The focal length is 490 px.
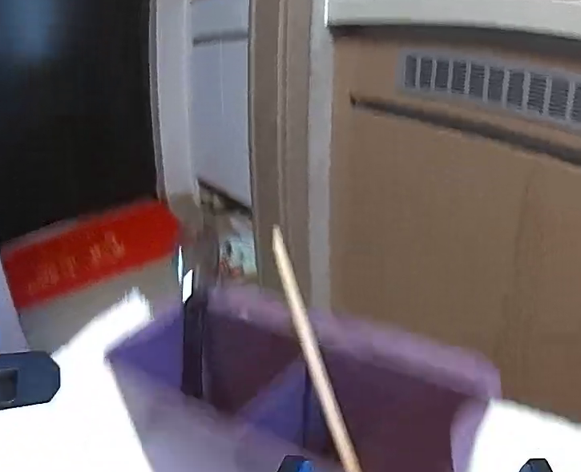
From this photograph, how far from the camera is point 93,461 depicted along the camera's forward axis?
30.4 centimetres

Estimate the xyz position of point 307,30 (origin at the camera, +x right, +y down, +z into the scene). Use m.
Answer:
(0.014, -0.430, 0.974)

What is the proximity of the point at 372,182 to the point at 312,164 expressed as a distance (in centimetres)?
15.7

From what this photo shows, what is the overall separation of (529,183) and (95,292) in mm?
1456

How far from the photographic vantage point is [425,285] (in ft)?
3.085

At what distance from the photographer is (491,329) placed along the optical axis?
0.808 metres

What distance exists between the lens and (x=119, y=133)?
7.503ft

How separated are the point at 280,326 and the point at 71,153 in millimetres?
2259

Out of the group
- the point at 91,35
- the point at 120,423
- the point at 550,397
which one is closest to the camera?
the point at 120,423

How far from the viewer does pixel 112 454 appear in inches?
12.18

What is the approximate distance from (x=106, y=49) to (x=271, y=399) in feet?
7.566

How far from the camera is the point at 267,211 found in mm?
1165

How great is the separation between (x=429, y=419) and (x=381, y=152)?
31.36 inches

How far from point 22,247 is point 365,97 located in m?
1.878

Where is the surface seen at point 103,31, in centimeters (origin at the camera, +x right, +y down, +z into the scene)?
(-91.2, -97.5, 207.0)

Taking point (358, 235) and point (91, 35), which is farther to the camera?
point (91, 35)

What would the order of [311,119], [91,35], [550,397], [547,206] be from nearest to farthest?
[547,206]
[550,397]
[311,119]
[91,35]

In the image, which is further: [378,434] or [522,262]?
[522,262]

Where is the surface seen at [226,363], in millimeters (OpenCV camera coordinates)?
(-41, 75, 294)

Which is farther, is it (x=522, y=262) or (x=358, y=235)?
(x=358, y=235)

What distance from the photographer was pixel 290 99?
39.95 inches

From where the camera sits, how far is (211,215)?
7.286 feet

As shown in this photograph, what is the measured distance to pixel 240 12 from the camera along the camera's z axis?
168.1cm
